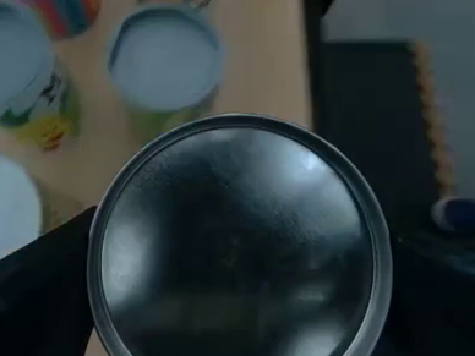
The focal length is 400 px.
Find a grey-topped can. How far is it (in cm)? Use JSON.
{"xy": [165, 58], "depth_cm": 21.6}
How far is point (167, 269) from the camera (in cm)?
8.7
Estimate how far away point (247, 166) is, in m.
0.091
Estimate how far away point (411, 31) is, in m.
1.321
